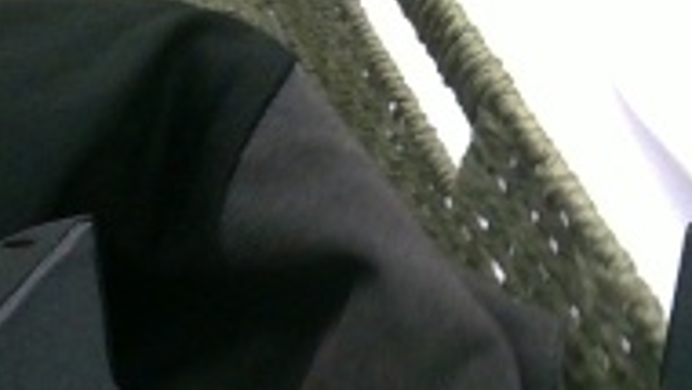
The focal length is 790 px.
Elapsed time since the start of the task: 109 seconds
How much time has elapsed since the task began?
109 seconds
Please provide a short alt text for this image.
Dark fabric beside the woven side of an olive-green basket.
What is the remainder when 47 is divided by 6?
5
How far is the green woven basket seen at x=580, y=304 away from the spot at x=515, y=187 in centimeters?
about 3.0 cm
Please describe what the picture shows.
The picture shows a close view of dark fabric, partly black and partly grey, against the side of an olive-green woven basket with an opening below its rim.
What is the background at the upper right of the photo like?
Very bright and white
